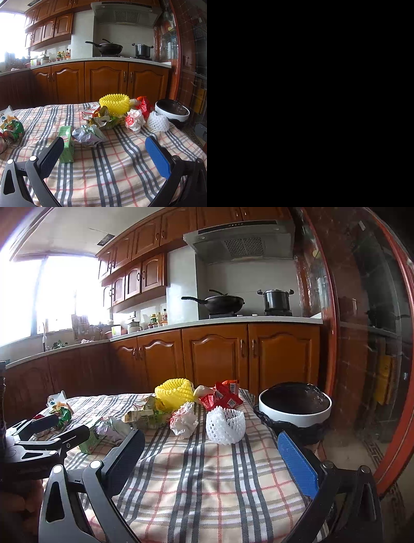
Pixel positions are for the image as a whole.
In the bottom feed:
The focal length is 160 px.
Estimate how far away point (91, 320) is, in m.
1.439
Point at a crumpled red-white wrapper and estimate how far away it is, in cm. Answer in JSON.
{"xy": [184, 421], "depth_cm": 29.1}
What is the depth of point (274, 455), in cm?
22.1
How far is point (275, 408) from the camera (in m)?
0.442
